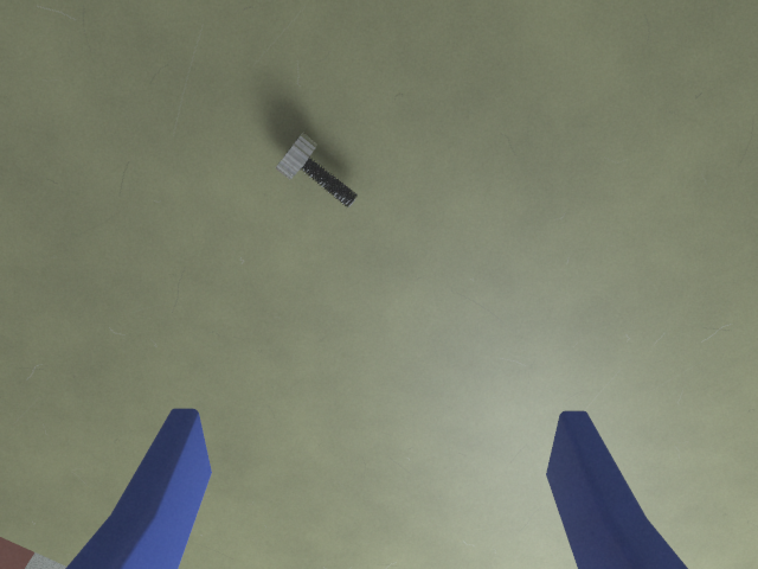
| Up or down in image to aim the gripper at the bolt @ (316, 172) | up |
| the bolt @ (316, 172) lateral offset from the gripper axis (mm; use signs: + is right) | -27 |
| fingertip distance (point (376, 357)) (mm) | 156 |
